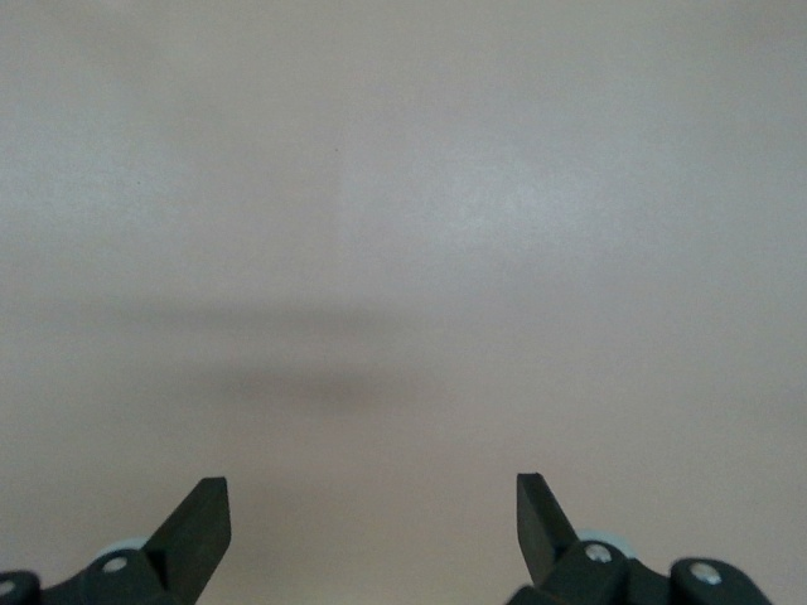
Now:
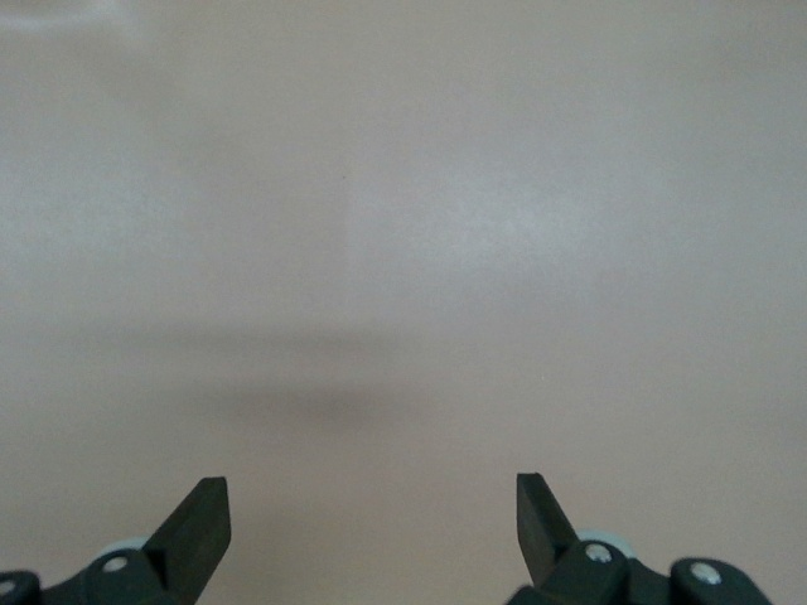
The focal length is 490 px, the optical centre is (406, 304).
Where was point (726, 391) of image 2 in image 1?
[730, 376]
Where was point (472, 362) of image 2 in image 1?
[468, 344]
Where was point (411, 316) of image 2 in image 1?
[406, 296]
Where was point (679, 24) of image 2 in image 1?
out of view
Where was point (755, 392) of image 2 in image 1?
[759, 378]
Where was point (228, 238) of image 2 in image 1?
[216, 213]
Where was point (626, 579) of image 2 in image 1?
on the gripper
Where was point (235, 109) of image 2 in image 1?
[221, 75]
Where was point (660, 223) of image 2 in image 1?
[666, 201]
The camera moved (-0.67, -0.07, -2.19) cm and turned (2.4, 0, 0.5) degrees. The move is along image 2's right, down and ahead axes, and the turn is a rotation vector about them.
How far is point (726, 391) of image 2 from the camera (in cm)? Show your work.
In image 1: (730, 376)
Lens distortion: small
Corrected for the turn = (730, 376) rotated by (-2.4, 0, -0.5) degrees = (733, 394)
Parallax in x = 733 - 726 = 7 px, too small to triangulate
Estimated depth ≈ 60.8 cm
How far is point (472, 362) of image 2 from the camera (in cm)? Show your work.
In image 1: (468, 344)
Lens distortion: small
Corrected for the turn = (468, 344) rotated by (-2.4, 0, -0.5) degrees = (469, 364)
Parallax in x = 469 - 472 = -3 px, too small to triangulate
Estimated depth ≈ 61.8 cm
